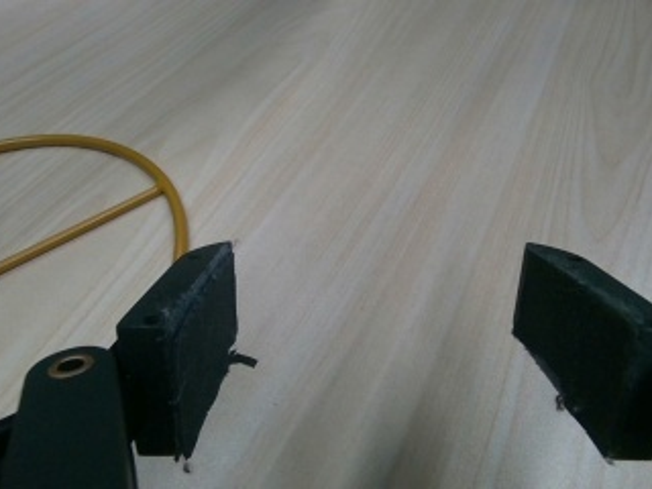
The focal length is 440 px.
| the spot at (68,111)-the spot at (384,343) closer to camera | spot at (384,343) |
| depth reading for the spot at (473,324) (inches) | 5.8 |
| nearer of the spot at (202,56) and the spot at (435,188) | spot at (435,188) |
